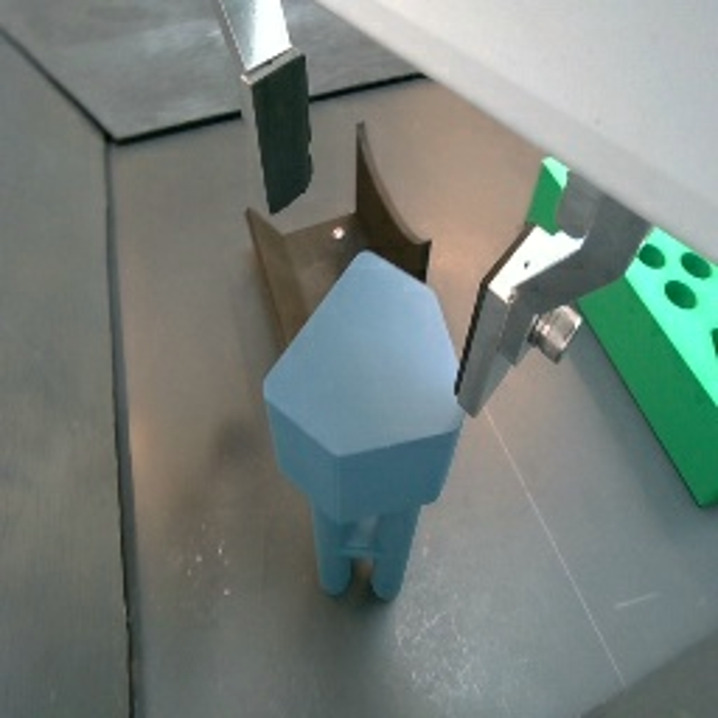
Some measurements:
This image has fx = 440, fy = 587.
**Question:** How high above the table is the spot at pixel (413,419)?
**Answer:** Its height is 150mm.

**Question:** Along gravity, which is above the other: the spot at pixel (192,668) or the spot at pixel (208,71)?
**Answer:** It's the spot at pixel (208,71).

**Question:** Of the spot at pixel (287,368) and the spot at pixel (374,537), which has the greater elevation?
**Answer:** It's the spot at pixel (287,368).

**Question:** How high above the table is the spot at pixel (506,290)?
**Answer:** It's 193mm up.

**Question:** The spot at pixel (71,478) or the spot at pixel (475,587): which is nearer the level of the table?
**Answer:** The spot at pixel (475,587) is lower.

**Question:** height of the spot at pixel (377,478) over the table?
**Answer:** Its height is 135mm.

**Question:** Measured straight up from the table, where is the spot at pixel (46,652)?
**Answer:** Its height is 37mm.

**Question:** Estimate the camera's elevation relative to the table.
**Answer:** It's 266mm up.

